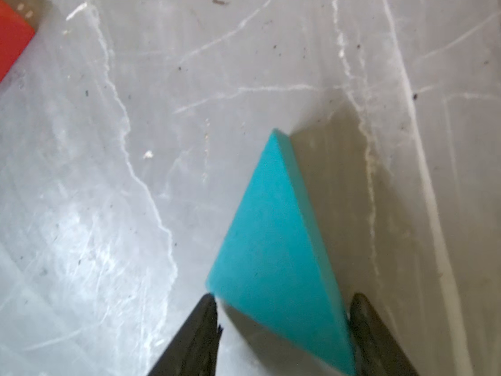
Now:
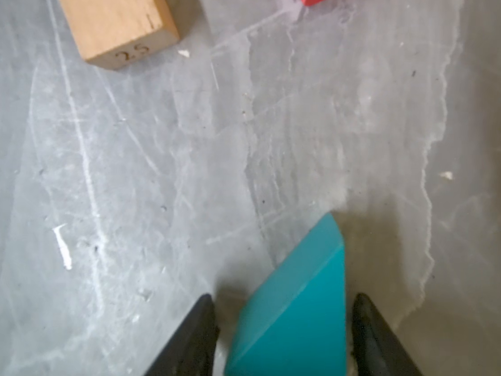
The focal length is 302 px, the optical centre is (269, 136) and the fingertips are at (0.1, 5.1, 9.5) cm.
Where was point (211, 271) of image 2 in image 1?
[6, 336]
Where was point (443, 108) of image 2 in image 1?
[120, 105]
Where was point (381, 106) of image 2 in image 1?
[75, 132]
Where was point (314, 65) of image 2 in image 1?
[15, 131]
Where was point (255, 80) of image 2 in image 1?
out of view
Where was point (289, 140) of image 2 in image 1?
[20, 199]
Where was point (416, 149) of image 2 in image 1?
[114, 149]
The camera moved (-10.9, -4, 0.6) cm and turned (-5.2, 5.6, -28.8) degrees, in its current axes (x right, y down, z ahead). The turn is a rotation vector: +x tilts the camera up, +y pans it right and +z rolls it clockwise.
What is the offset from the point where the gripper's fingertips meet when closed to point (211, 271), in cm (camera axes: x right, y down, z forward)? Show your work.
Match in image 1: (6, 336)
Lens distortion: small
With the camera's turn undone = (6, 336) rotated by (5.2, -5.6, 28.8) degrees = (-104, 153)
Shift in x = -104 - 211 = -315 px
Pixels from centre = -104 - 269 = -373 px
Depth = (focal length · move right - pixels from centre · move ahead) / shift = (302 · (-10.9) - (-373) · 0.6) / (-315) = (-3291.8 - (-223.8)) / (-315) = -3068 / (-315) = 9.7 cm
Right of the camera ≈ -1.9 cm
Down from the camera ≈ 4.0 cm
From the fingertips = (right, down, depth) - fingertips = (-1.9, 4.0, 9.7) - (0.1, 5.1, 9.5) = (-2.0, -1.1, 0.2) cm
Would closing now pinch that exact spot? maybe
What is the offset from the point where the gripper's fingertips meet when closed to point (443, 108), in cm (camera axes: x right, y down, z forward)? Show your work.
Match in image 1: (120, 105)
Lens distortion: small
With the camera's turn undone = (120, 105) rotated by (5.2, -5.6, 28.8) degrees = (122, -6)
Shift in x = 122 - 443 = -321 px
Pixels from centre = 122 - 269 = -147 px
Depth = (focal length · move right - pixels from centre · move ahead) / shift = (302 · (-10.9) - (-147) · 0.6) / (-321) = (-3291.8 - (-88.2)) / (-321) = -3203.6 / (-321) = 10.0 cm
Right of the camera = (x - centre x) · depth / focal length = (443 - 269) · 10.0 / 302 = 5.8 cm
Down from the camera = (y - centre y) · depth / focal length = (108 - 136) · 10.0 / 302 = -0.9 cm
From the fingertips = (right, down, depth) - fingertips = (5.8, -0.9, 10.0) - (0.1, 5.1, 9.5) = (5.7, -6.0, 0.5) cm
Would closing now pinch that exact spot? no
